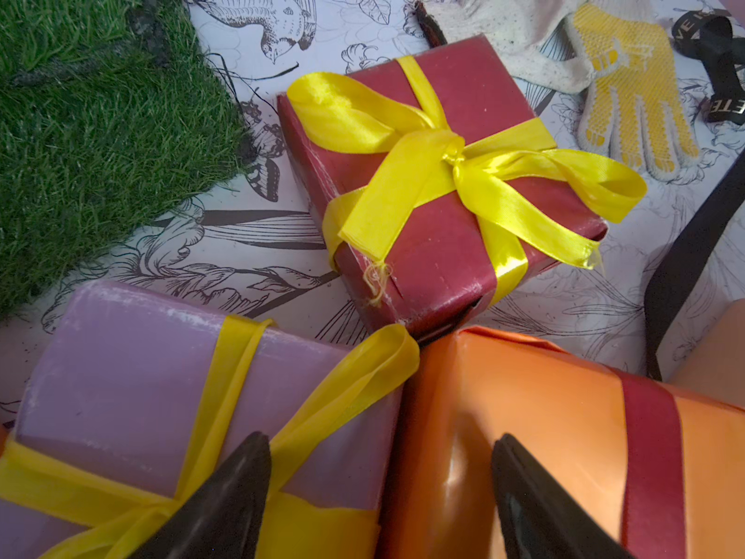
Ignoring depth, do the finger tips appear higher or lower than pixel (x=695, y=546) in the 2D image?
In the 2D image, the finger tips appear higher than pixel (x=695, y=546).
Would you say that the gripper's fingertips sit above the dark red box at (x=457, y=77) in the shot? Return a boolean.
False.
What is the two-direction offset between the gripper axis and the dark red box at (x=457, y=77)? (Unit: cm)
Move the gripper 4.2 centimetres right and 10.1 centimetres up.
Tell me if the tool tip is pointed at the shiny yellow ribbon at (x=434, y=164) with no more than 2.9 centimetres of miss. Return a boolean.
False
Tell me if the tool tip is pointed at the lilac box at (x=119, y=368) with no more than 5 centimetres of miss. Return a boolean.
False
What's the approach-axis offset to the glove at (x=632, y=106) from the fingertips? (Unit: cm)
27.2 centimetres ahead.
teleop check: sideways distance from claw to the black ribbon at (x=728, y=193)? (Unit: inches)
Estimate: 12.8 inches right.
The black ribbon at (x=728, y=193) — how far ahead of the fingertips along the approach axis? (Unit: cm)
Close to 23.1 centimetres.
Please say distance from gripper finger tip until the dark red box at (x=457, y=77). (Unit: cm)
17.8 centimetres away.
